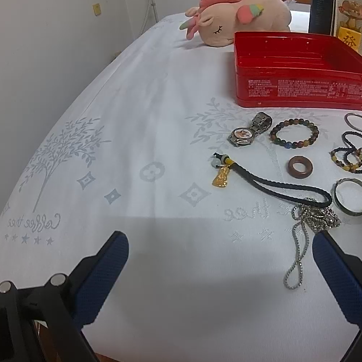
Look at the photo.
### The spot at [55, 183] from the empty red tin at [303, 73], distance?
Approximately 406 mm

### The spot at [182, 233] from the spot at [232, 122], distance?
Approximately 175 mm

### The spot at [145, 2] from the spot at [193, 176], distance?
Approximately 1977 mm

